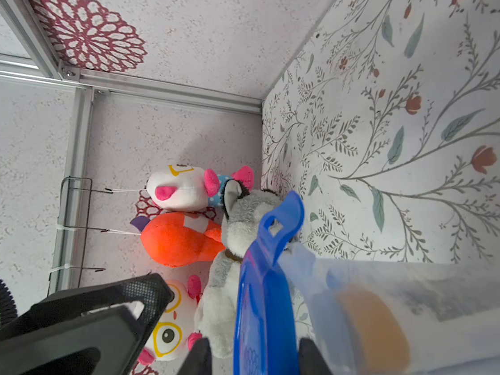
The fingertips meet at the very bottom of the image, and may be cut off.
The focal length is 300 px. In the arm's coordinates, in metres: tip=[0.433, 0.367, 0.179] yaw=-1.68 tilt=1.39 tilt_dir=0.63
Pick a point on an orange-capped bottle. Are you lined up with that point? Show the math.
Orange-capped bottle: at (454, 318)
Where the gripper would land, going straight down: (469, 350)
Offset right in the image ~ -0.003 m
Offset up in the image ~ 0.011 m
Image right, in the arm's axes = (cos(yaw), sin(yaw)) = (cos(-1.68), sin(-1.68)) = (-0.109, -0.994)
Image up, in the arm's axes = (-sin(yaw), cos(yaw)) = (0.994, -0.109)
Move = offset right * image right + offset up * image up = -0.003 * (-0.109, -0.994) + 0.011 * (0.994, -0.109) = (0.011, 0.002) m
Target = tip + move = (0.433, 0.367) + (0.011, 0.002) = (0.444, 0.369) m
Length of the move = sqrt(0.011**2 + 0.002**2) = 0.011 m
Lined up (within 0.02 m)? 0.011 < 0.02, so yes
